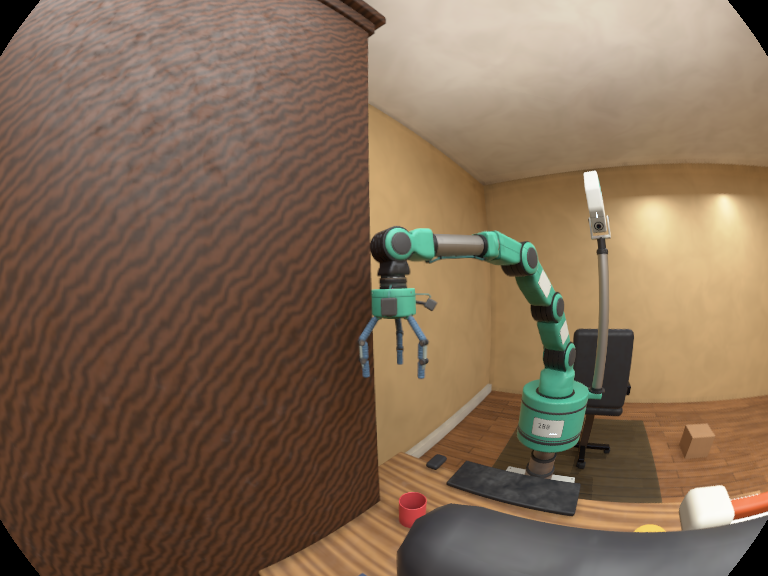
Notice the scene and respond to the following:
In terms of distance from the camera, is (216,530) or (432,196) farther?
(432,196)

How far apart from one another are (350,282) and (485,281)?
3050 mm

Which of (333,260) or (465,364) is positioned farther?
(465,364)

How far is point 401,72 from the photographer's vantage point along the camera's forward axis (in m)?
1.414

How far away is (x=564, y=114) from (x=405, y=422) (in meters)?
2.974

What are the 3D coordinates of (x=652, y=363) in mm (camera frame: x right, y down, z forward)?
(3278, 922, 2035)

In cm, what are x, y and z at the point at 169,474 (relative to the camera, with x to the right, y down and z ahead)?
(-42.6, 37.0, 32.3)

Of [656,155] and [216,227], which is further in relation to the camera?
[656,155]

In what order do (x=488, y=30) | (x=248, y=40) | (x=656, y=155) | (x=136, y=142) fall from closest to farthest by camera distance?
(x=136, y=142) → (x=248, y=40) → (x=488, y=30) → (x=656, y=155)

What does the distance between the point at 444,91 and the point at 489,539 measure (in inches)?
87.69

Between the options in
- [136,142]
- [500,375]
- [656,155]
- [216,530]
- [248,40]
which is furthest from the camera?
[500,375]

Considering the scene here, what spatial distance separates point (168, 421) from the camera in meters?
0.350

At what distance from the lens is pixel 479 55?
118.1cm

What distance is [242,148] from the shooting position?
478 mm

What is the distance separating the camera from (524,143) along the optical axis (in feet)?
7.388

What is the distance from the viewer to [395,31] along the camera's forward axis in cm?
103.7

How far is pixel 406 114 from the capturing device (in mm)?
1940

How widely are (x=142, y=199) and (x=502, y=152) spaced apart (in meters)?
3.091

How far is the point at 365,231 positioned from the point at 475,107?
1.834 m

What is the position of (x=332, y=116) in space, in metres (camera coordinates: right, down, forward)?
(-0.149, -0.497, 0.665)

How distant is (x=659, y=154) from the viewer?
5.423 ft

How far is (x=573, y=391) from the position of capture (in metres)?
0.974

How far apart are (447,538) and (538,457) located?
1443 millimetres
